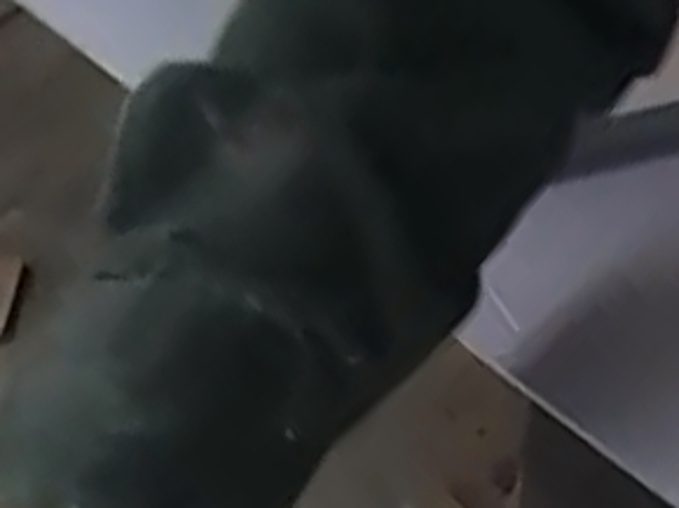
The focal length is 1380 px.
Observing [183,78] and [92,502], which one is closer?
[92,502]

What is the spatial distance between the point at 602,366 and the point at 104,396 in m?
0.239

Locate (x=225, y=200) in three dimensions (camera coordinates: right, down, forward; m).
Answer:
(-0.025, -0.012, 0.314)

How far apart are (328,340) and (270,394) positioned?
0.021m

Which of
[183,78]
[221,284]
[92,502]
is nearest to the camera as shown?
[92,502]

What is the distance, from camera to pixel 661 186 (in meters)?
0.523

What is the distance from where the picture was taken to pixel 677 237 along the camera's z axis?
50.9 centimetres

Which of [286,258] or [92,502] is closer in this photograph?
[92,502]

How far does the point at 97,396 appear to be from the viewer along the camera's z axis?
0.283 metres

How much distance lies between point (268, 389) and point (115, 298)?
3.9 centimetres

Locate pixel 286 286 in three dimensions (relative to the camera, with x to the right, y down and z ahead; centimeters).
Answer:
(-1.1, 0.7, 30.0)

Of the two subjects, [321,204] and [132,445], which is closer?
[132,445]

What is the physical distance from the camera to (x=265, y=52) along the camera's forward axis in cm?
33.3

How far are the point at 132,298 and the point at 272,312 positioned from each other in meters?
0.031

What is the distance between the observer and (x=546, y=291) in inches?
19.47

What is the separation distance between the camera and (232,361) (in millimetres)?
289

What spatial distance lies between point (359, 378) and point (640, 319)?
0.654 feet

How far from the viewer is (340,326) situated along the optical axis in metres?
0.310

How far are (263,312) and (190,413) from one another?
1.10 inches

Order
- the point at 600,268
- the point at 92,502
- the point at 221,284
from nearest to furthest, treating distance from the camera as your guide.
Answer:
the point at 92,502 < the point at 221,284 < the point at 600,268

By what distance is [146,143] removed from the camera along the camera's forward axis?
1.060 feet

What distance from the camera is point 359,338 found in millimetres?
315

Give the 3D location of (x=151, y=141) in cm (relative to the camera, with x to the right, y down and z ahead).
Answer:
(-4.3, -2.6, 32.3)
